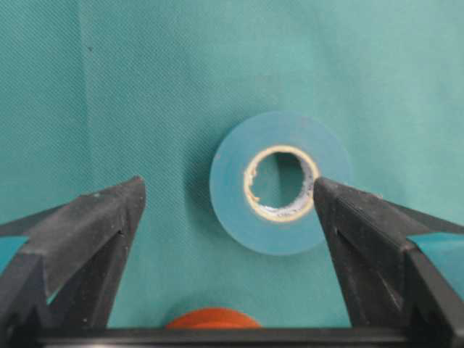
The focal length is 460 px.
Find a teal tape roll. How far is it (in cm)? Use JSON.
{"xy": [288, 230], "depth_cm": 22.9}
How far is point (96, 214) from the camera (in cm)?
11.9
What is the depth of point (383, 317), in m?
0.124
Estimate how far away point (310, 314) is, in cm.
25.2
